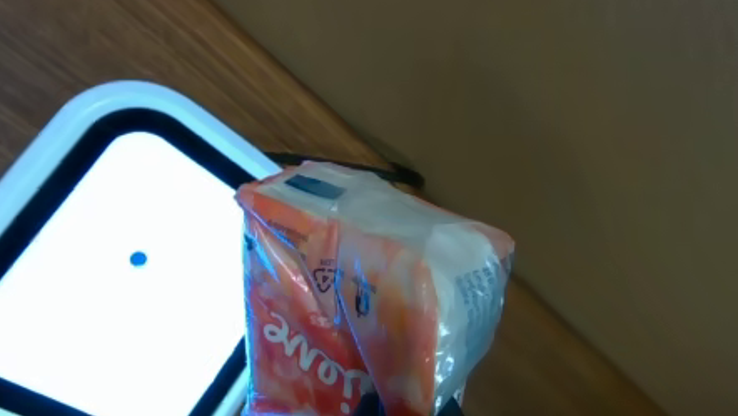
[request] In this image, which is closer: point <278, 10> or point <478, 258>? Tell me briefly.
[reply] Of point <278, 10> and point <478, 258>, the camera is closer to point <478, 258>.
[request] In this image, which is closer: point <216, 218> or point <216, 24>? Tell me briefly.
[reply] Of point <216, 218> and point <216, 24>, the camera is closer to point <216, 218>.
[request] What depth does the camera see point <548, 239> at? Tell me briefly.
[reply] The depth of point <548, 239> is 314 millimetres.
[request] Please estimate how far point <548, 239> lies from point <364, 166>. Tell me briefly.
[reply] Point <548, 239> and point <364, 166> are 117 millimetres apart.
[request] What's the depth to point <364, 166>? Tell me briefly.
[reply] Point <364, 166> lies at roughly 304 millimetres from the camera.
